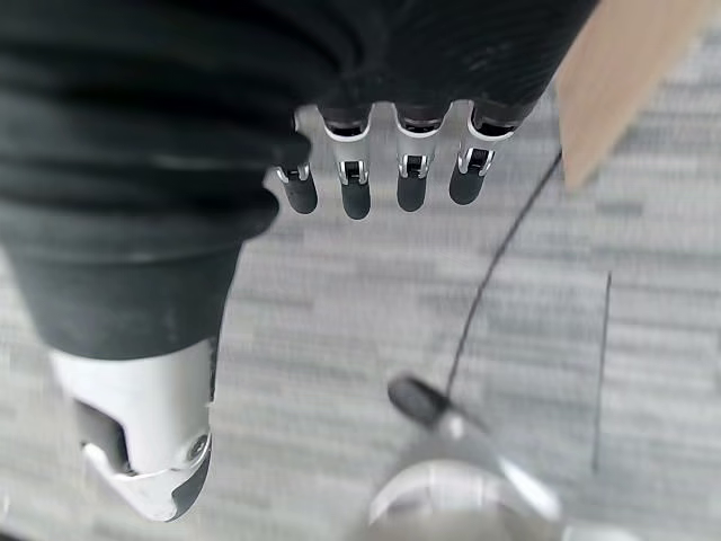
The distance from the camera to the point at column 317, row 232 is 0.602 m.
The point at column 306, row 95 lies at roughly 0.061 m from the camera.
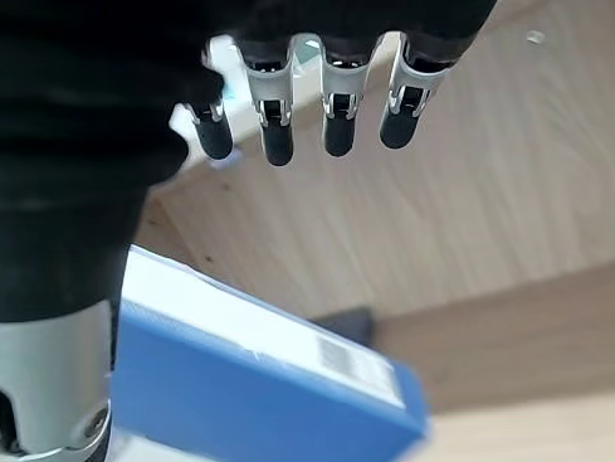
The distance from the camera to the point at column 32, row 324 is 0.068 m.
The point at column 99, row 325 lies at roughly 0.079 m from the camera.
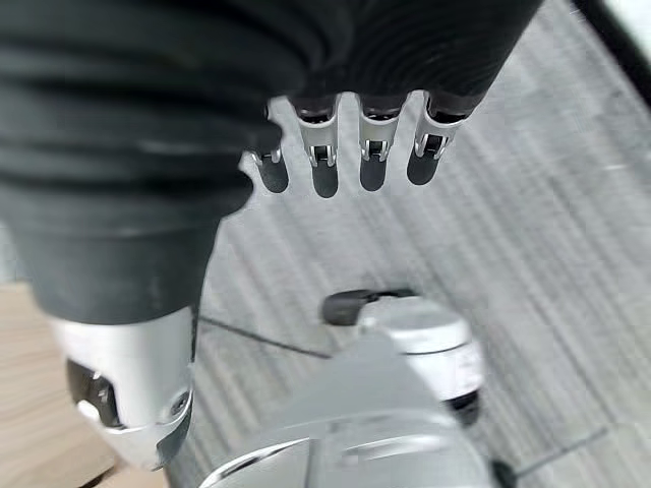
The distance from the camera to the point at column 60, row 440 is 0.524 m.
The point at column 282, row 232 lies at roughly 0.593 m from the camera.
